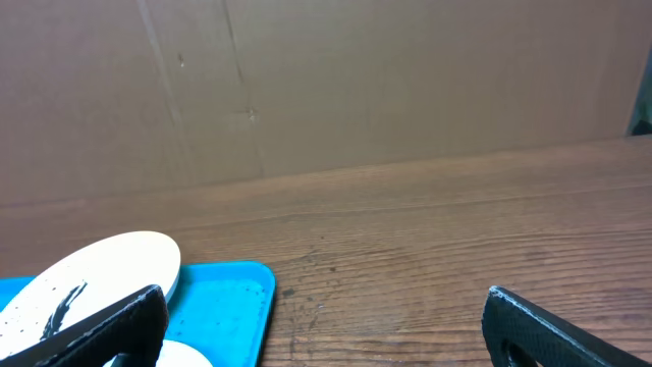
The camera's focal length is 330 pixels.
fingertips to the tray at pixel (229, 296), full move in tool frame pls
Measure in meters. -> 0.103 meters to the left / 0.192 meters down / 0.204 meters forward.
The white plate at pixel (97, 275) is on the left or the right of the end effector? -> Left.
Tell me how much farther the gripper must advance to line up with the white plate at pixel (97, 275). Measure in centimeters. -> About 24.4 centimeters.
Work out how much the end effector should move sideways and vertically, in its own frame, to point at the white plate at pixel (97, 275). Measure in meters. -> 0.279 meters to the left / 0.200 meters down.
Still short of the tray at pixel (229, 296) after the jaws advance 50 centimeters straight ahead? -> Nope.
